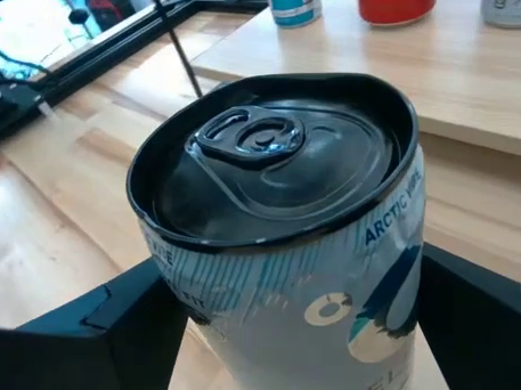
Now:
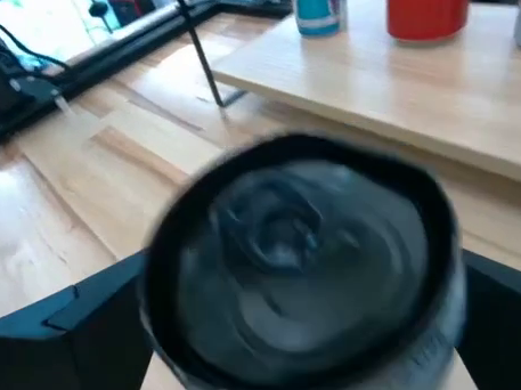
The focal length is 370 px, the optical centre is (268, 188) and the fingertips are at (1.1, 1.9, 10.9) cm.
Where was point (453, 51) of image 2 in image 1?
[424, 31]
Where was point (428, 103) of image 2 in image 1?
[402, 81]
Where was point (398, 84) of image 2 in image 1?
[374, 67]
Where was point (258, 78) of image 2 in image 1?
[238, 70]
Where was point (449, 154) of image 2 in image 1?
[426, 127]
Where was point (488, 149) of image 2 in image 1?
[461, 121]
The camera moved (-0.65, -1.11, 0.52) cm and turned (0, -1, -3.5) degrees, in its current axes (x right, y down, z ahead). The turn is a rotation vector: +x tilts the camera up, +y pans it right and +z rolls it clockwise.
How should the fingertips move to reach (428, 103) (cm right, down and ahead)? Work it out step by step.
In image 1: (402, 81)
Lens distortion: small
Corrected for the turn = (402, 81) rotated by (0, 1, 3.5) degrees = (416, 89)
Disparity in y = 89 - 103 = -14 px
Pixels from centre = 89 - 188 = -99 px
Depth = (focal length · move down - pixels from centre · move ahead) / disparity = (370 · (-1.11) - (-99) · 0.52) / (-14) = (-410.7 - (-51.48)) / (-14) = -359.22 / (-14) = 25.7 cm
Right of the camera = (x - centre x) · depth / focal length = (428 - 268) · 25.7 / 370 = 11.1 cm
Down from the camera = (y - centre y) · depth / focal length = (103 - 188) · 25.7 / 370 = -5.9 cm
From the fingertips = (right, down, depth) - fingertips = (11.1, -5.9, 25.7) - (1.1, 1.9, 10.9) = (10.0, -7.8, 14.8) cm
Between the fingers? no
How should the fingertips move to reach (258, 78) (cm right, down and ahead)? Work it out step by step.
In image 1: (238, 70)
Lens distortion: small
Corrected for the turn = (238, 70) rotated by (0, 1, 3.5) degrees = (252, 69)
Disparity in y = 69 - 78 = -9 px, too small to triangulate
Depth ≈ 34.3 cm
Right of the camera = (x - centre x) · depth / focal length = (258 - 268) · 34.3 / 370 = -0.9 cm
Down from the camera = (y - centre y) · depth / focal length = (78 - 188) · 34.3 / 370 = -10.2 cm
From the fingertips = (right, down, depth) - fingertips = (-0.9, -10.2, 34.3) - (1.1, 1.9, 10.9) = (-2.0, -12.1, 23.4) cm
Between the fingers? no
